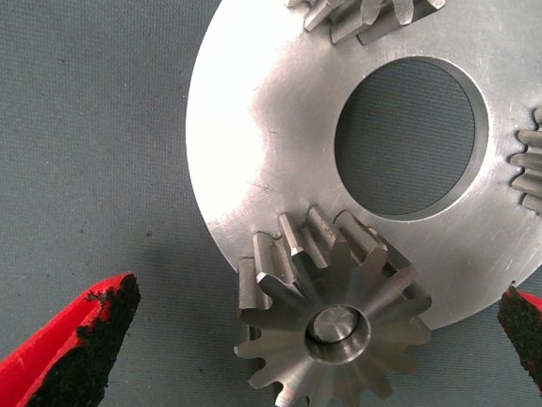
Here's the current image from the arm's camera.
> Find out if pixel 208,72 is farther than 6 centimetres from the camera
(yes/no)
yes
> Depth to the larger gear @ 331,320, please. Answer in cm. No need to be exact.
The larger gear @ 331,320 sits about 9 centimetres away.
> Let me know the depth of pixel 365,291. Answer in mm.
It's 86 millimetres away.
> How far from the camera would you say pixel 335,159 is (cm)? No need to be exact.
11 centimetres or so.
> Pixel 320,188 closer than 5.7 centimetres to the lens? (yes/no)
no
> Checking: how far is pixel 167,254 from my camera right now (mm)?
Around 121 millimetres.
